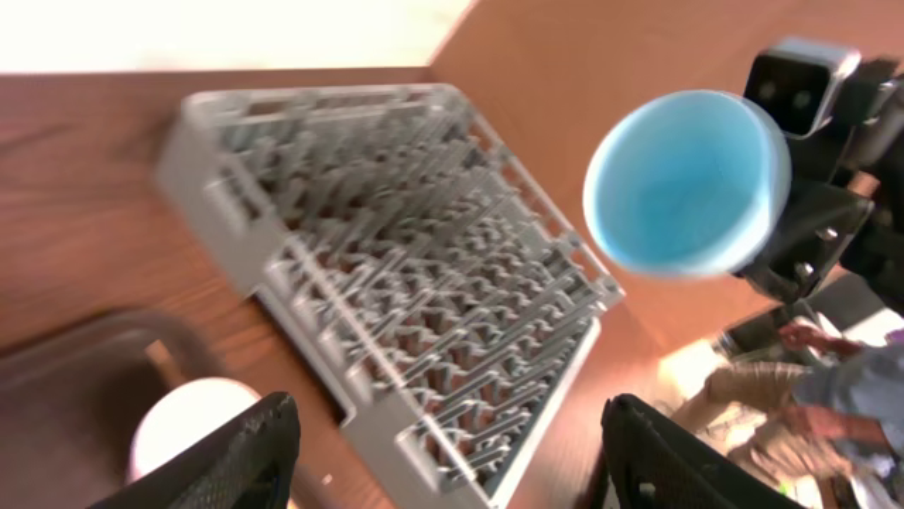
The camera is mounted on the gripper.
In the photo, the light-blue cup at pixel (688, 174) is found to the right of the gripper.
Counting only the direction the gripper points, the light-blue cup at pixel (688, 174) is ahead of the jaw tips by 13.0 cm.
